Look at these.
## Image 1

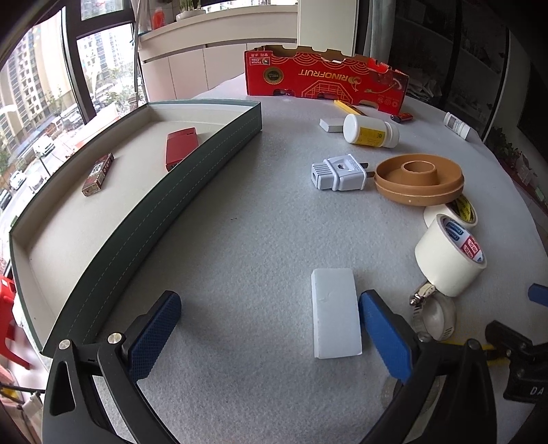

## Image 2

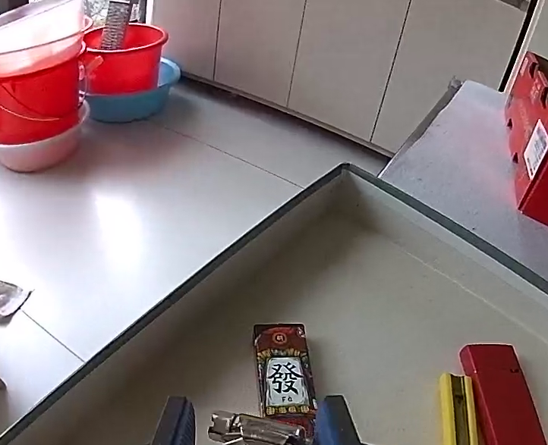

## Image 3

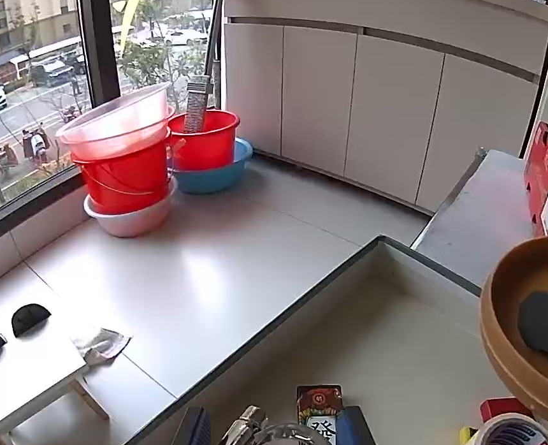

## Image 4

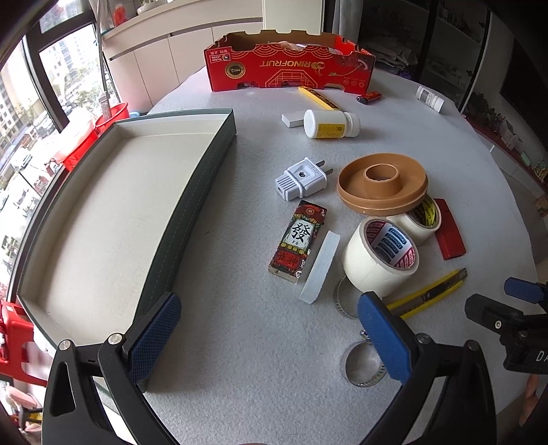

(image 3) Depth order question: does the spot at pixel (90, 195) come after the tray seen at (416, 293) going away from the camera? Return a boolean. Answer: True
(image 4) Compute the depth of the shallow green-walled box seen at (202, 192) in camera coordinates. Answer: That's 18.1 centimeters.
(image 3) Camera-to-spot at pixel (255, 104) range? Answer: Its depth is about 155.6 centimeters.
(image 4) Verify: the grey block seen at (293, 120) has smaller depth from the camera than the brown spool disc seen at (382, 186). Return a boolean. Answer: False
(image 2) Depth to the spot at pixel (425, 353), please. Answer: It's roughly 22.6 centimeters from the lens.
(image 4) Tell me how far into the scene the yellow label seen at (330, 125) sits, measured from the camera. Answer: 20.4 centimeters.
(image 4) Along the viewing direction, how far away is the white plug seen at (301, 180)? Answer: It's about 17.8 centimeters away.
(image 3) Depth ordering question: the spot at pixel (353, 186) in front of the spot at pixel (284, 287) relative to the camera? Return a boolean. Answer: False
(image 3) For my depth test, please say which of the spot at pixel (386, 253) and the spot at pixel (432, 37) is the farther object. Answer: I think the spot at pixel (432, 37).
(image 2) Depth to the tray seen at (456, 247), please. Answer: Close to 26.5 centimeters.
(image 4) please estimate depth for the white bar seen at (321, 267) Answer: It's about 13.4 centimeters away.
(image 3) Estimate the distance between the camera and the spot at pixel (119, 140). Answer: The camera is 106.4 centimeters from the spot at pixel (119, 140).
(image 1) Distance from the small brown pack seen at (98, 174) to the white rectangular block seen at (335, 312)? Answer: Close to 25.2 centimeters.
